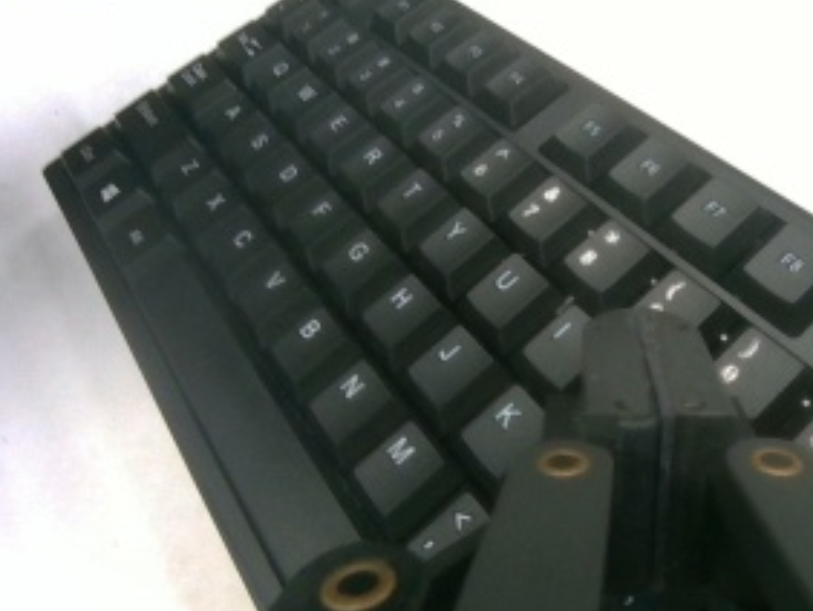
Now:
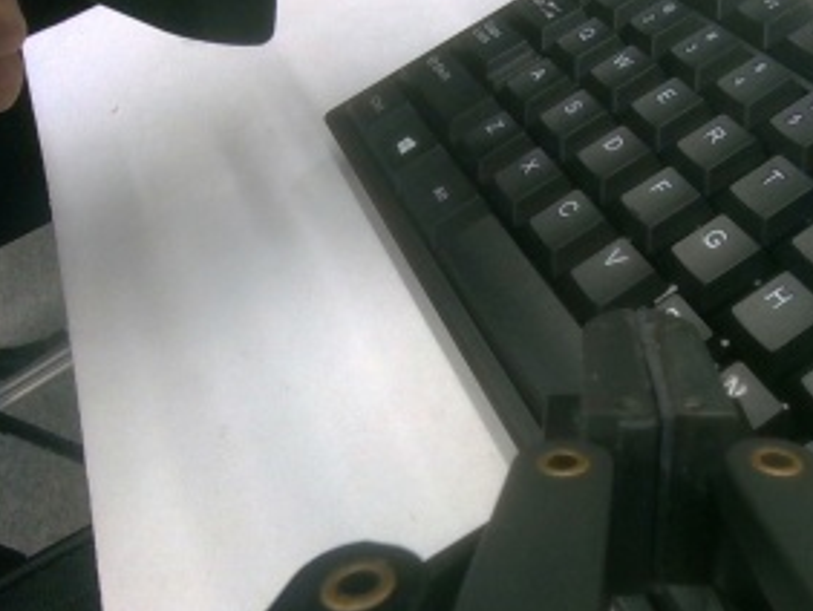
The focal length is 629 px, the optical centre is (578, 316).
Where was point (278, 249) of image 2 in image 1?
[6, 306]
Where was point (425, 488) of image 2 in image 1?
[131, 513]
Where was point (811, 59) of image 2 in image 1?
[461, 76]
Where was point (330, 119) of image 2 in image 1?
[48, 173]
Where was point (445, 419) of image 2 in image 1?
[154, 446]
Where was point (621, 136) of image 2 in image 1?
[296, 167]
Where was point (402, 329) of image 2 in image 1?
[121, 368]
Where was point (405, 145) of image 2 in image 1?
[108, 192]
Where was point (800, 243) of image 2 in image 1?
[425, 246]
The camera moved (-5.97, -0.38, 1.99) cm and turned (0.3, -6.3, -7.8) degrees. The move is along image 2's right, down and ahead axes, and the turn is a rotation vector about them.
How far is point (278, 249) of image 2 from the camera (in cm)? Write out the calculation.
In image 1: (6, 306)
Lens distortion: small
Without the rotation = (6, 306) rotated by (-0.3, 6.3, 7.8) degrees = (127, 244)
Disparity in x = 127 - 278 = -151 px
Pixels from centre = 127 - 578 = -451 px
Depth = (focal length * move right - pixels from centre * move ahead) / disparity = (629 * (-5.97) - (-451) * 1.99) / (-151) = (-3755.13 - (-897.49)) / (-151) = -2857.64 / (-151) = 18.9 cm
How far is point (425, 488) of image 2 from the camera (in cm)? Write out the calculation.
In image 1: (131, 513)
Lens distortion: small
Without the rotation = (131, 513) rotated by (-0.3, 6.3, 7.8) degrees = (207, 449)
Disparity in x = 207 - 425 = -218 px
Pixels from centre = 207 - 578 = -371 px
Depth = (focal length * move right - pixels from centre * move ahead) / disparity = (629 * (-5.97) - (-371) * 1.99) / (-218) = (-3755.13 - (-738.29)) / (-218) = -3016.84 / (-218) = 13.8 cm
